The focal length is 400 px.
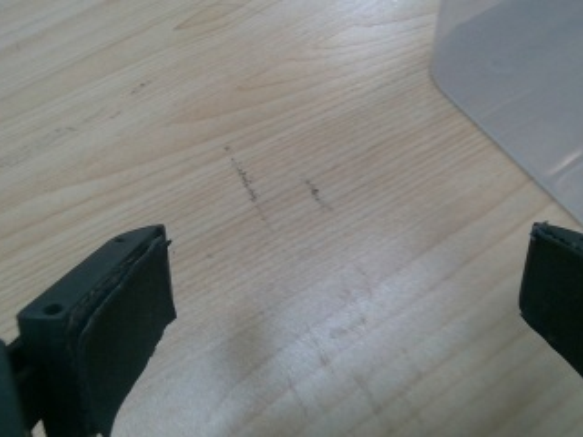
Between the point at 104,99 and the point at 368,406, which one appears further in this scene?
the point at 104,99

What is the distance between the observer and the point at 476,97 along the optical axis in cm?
15.6

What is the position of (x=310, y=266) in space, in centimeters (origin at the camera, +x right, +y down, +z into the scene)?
(0.7, 1.7, 13.6)

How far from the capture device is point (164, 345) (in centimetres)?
13.2

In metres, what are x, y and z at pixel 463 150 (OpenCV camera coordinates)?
(0.065, -0.026, 0.147)

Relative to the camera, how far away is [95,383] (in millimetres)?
65

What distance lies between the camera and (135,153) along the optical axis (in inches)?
6.58

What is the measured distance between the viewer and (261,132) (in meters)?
0.16

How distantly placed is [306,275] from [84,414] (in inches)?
3.24

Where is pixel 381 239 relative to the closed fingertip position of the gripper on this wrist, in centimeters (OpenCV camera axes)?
(1.8, 0.0, 2.4)

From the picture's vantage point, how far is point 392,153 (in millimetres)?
150

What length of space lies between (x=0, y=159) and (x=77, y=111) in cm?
3.8

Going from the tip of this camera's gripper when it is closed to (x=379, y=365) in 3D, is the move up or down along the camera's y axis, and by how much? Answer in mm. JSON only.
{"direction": "down", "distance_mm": 37}

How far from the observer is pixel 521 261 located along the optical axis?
127mm

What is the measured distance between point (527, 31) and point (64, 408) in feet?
0.67

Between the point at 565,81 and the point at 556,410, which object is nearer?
the point at 556,410

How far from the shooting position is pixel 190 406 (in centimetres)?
12.3

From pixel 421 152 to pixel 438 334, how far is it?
67mm

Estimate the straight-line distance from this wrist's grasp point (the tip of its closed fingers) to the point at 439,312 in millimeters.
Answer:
42

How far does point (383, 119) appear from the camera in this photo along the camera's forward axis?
6.20 inches

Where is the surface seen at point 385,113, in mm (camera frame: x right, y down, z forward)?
(38, -42, 158)

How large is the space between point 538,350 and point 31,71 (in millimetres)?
245

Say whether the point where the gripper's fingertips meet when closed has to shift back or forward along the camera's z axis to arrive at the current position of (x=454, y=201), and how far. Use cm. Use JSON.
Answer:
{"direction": "forward", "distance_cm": 2.5}

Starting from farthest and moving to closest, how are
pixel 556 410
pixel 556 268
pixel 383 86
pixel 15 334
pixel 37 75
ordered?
pixel 37 75 → pixel 383 86 → pixel 15 334 → pixel 556 410 → pixel 556 268

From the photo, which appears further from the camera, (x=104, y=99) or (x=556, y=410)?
(x=104, y=99)

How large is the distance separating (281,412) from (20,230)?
0.12 metres

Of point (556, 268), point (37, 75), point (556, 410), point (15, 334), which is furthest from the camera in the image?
point (37, 75)
